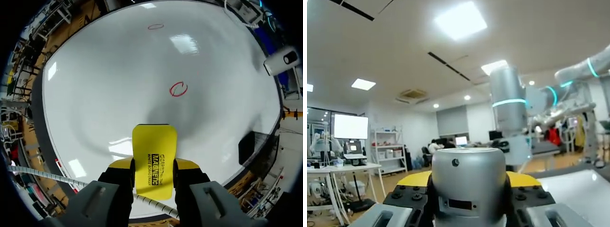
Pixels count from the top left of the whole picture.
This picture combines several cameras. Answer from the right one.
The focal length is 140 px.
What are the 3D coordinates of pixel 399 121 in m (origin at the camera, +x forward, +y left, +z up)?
(5.206, 2.319, -0.314)

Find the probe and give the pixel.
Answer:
(468, 207)

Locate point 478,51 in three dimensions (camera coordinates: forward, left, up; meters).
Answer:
(2.607, -0.373, 1.237)

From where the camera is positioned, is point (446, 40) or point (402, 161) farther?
point (402, 161)

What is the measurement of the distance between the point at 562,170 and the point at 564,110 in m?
0.951

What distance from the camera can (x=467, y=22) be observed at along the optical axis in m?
1.743

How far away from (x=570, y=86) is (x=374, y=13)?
89.26 inches

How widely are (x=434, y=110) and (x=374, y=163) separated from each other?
342.4cm

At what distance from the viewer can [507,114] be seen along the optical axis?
1.179 ft

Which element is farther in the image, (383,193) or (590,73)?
(383,193)

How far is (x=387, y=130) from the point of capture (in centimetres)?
449.6

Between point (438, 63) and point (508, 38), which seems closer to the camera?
point (508, 38)

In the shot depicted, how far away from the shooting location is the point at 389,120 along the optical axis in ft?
16.003

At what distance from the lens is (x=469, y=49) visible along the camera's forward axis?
2543 millimetres

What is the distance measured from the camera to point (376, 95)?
407.7 centimetres

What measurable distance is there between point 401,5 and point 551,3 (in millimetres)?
2095

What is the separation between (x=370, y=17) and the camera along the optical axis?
1343 millimetres

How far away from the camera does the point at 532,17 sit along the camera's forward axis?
1636 millimetres
